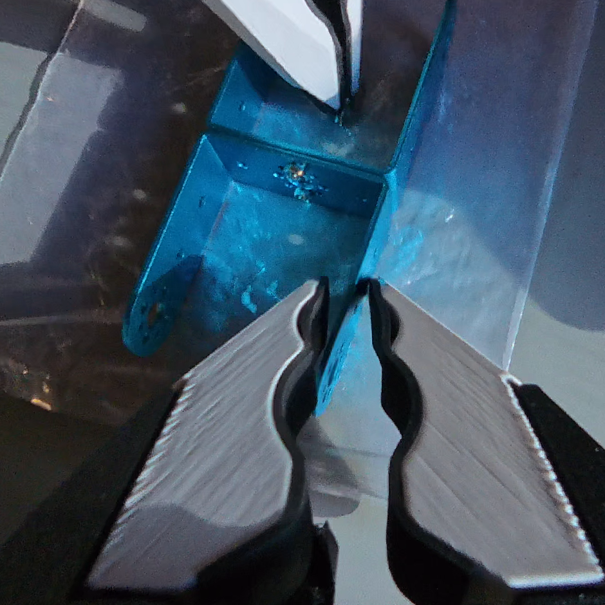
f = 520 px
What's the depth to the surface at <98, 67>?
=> around 197 millimetres
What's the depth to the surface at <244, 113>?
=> around 172 millimetres
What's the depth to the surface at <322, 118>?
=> around 174 millimetres
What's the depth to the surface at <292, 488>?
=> around 74 millimetres
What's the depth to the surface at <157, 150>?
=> around 184 millimetres
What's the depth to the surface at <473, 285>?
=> around 152 millimetres
